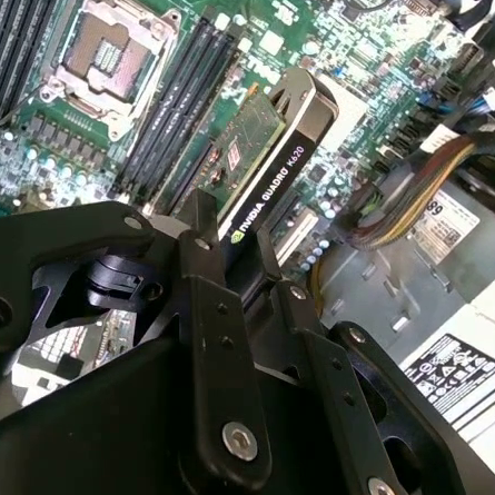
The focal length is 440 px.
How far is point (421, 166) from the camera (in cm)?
30.9
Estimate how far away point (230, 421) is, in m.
0.066
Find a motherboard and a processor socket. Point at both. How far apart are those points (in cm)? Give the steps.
Motherboard: at (98, 90), depth ≈ 32.0 cm
Processor socket: at (112, 46), depth ≈ 30.6 cm
Gap in the image plane ≈ 3.0 cm
Depth gap = 32.0 - 30.6 = 1.4 cm
Straight-line distance = sqrt(gap in the image plane^2 + depth gap^2) = sqrt(3.0^2 + 1.4^2) = 3.3 cm
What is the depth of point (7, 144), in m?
0.341
